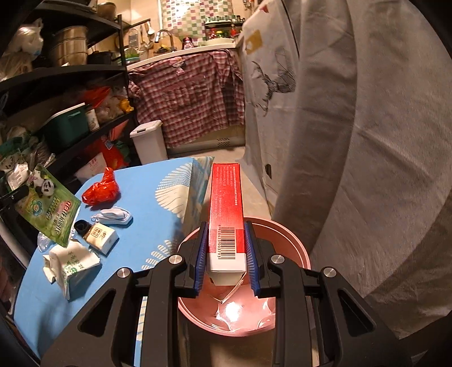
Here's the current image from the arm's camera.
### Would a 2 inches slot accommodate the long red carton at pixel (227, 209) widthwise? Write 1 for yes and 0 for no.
1

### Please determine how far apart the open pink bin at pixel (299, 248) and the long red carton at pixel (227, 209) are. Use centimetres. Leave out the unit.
23.4

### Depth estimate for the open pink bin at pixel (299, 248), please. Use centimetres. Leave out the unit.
28.8

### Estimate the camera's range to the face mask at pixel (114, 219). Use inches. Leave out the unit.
12.7

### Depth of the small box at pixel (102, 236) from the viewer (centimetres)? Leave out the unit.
27.2

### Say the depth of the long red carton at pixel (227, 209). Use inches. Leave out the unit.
5.0

